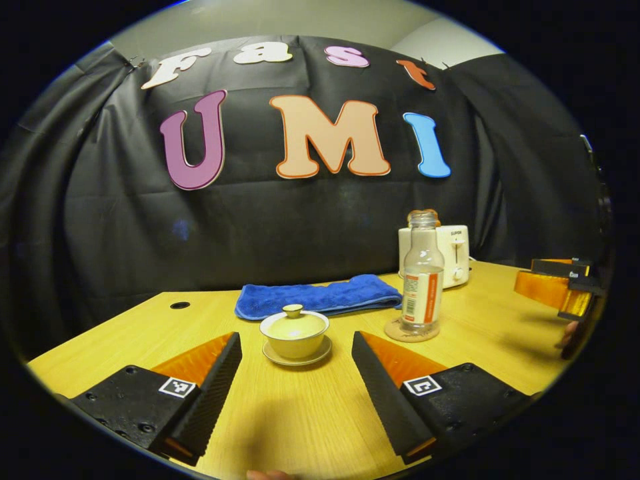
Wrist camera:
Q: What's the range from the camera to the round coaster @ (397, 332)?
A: Around 283 millimetres.
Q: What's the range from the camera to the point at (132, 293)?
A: Around 461 millimetres.
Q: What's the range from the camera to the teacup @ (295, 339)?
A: Around 207 millimetres.
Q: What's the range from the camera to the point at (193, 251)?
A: Around 531 millimetres.
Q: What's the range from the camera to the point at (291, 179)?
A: Around 540 millimetres.
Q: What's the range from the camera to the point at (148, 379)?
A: Around 51 millimetres.
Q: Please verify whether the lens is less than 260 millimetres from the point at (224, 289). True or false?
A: False.
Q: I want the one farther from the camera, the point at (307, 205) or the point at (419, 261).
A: The point at (307, 205).
